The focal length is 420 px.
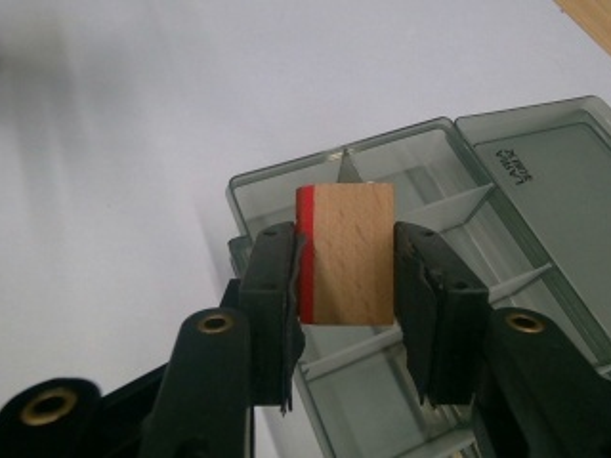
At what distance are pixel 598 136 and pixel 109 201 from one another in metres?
0.321

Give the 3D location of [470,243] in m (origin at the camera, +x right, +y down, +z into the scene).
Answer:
(0.096, 0.008, 0.241)

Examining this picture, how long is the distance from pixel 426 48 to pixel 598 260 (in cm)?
19.5

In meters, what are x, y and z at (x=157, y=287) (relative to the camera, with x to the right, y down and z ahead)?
(-0.079, 0.031, 0.222)

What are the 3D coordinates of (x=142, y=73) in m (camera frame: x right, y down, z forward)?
(-0.115, -0.110, 0.293)

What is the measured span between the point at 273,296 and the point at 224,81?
0.839 feet

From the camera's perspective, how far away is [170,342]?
0.685ft

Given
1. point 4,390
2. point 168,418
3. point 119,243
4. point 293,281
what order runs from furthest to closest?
1. point 119,243
2. point 4,390
3. point 293,281
4. point 168,418

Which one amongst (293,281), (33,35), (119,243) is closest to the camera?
(293,281)

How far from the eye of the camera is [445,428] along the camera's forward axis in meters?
0.196

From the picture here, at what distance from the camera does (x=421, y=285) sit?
8.0cm

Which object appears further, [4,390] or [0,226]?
[0,226]

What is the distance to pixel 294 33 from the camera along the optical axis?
32.2 cm

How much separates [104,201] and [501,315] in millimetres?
233

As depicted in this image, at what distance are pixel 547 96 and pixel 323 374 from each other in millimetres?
263

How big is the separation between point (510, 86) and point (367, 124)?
0.393 feet

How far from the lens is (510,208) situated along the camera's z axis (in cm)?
20.9

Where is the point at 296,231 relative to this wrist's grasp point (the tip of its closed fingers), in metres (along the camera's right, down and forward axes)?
(-0.012, -0.006, -0.017)

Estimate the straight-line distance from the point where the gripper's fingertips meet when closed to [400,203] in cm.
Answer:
15.2

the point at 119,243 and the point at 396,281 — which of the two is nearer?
the point at 396,281

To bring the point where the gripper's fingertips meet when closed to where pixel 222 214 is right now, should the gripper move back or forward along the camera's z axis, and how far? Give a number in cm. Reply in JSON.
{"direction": "forward", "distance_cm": 13.2}

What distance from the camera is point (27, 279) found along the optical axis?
22.0cm

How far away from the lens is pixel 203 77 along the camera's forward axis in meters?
0.295

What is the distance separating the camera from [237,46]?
0.311 meters

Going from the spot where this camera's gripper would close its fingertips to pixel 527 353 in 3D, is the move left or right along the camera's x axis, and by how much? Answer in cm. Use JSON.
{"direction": "right", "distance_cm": 2.3}

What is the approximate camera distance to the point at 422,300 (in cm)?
7.9

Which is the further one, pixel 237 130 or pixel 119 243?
pixel 237 130
